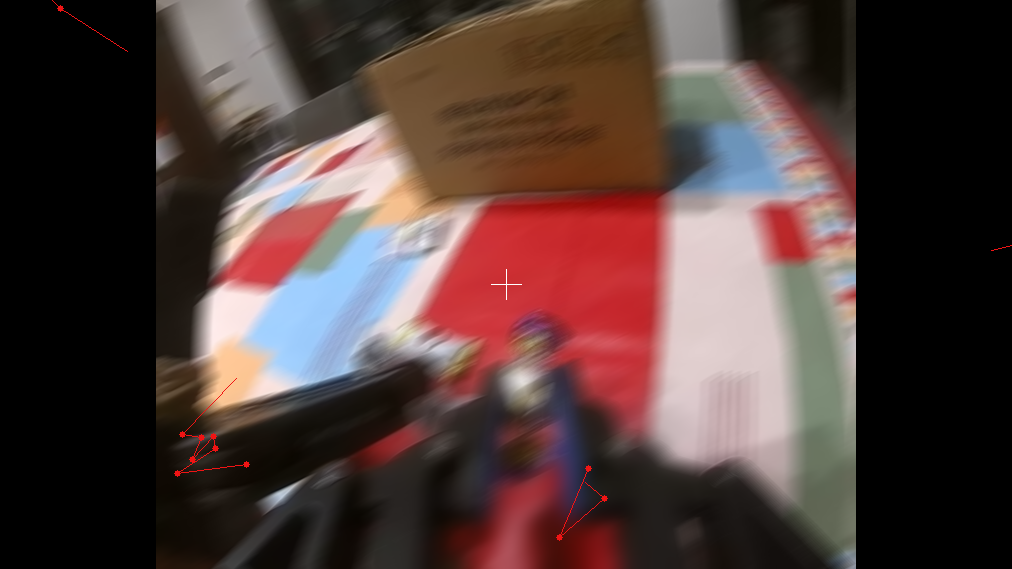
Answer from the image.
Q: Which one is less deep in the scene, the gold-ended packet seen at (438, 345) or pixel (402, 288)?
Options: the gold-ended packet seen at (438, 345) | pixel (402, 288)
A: the gold-ended packet seen at (438, 345)
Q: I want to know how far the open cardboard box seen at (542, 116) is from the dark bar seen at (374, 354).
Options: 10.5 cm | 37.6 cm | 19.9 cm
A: 19.9 cm
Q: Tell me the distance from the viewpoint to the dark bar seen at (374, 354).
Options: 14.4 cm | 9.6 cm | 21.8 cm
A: 21.8 cm
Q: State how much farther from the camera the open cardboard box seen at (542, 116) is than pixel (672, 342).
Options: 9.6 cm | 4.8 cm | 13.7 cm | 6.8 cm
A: 6.8 cm
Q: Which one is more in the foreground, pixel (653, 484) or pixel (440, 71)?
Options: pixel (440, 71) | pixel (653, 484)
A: pixel (653, 484)
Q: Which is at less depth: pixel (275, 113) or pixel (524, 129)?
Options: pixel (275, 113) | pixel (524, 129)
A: pixel (524, 129)
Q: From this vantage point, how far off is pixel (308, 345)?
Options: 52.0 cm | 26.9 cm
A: 26.9 cm
